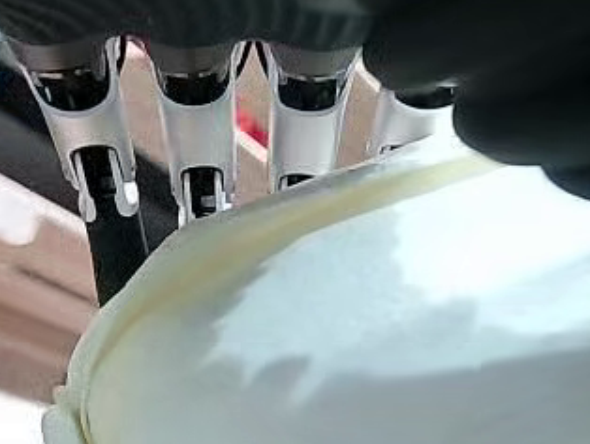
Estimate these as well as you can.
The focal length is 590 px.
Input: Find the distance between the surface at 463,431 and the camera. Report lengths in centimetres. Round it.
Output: 10
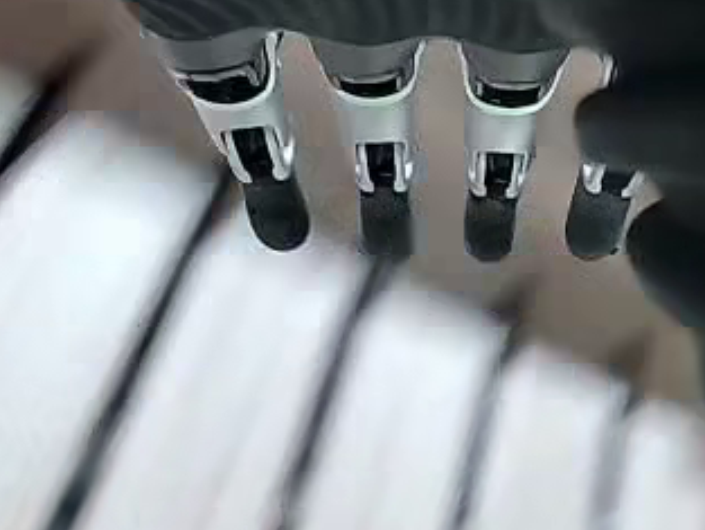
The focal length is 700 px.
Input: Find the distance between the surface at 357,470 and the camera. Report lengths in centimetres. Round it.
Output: 32
